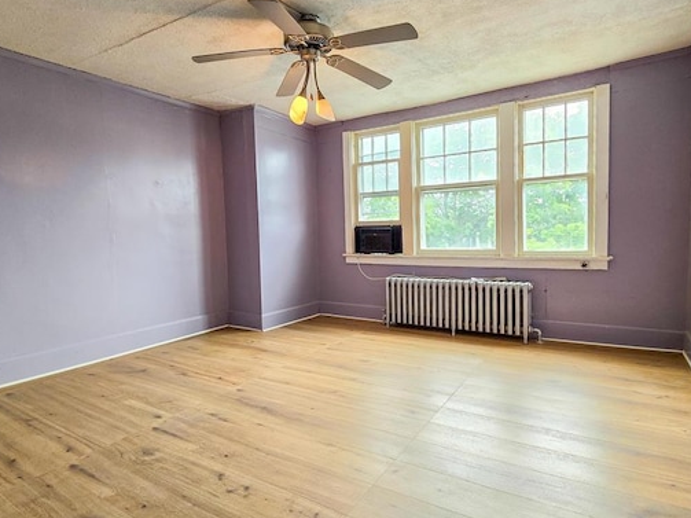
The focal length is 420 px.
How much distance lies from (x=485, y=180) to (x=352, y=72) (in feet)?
7.31

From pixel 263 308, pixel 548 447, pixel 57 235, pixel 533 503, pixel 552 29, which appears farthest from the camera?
pixel 263 308

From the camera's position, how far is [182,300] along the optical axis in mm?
4715

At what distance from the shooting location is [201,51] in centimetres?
338

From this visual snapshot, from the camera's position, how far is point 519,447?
2112mm

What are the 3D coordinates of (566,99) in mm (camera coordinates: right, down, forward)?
(2183, -1562, 4120)

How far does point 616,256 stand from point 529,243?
0.79m

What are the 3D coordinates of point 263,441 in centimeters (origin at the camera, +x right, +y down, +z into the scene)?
(-46, 102, 227)

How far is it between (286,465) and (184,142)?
3894 millimetres

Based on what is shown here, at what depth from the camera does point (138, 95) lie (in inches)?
168

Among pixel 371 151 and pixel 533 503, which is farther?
pixel 371 151

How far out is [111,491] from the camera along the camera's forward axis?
73.3 inches

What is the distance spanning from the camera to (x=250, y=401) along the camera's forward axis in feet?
9.30

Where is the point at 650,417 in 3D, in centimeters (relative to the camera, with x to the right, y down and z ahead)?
(181, 94, 238)

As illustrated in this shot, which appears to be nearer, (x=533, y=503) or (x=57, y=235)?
(x=533, y=503)

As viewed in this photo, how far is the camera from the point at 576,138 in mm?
4082

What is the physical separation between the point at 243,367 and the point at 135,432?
3.99 ft

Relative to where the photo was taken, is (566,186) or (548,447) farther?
(566,186)

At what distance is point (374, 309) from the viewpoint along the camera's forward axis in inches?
212

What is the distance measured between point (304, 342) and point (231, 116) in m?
2.83

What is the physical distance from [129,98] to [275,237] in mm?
2055

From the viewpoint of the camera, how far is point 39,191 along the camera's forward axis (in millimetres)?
3556

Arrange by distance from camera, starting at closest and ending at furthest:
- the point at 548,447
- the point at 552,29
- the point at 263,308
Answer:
the point at 548,447, the point at 552,29, the point at 263,308
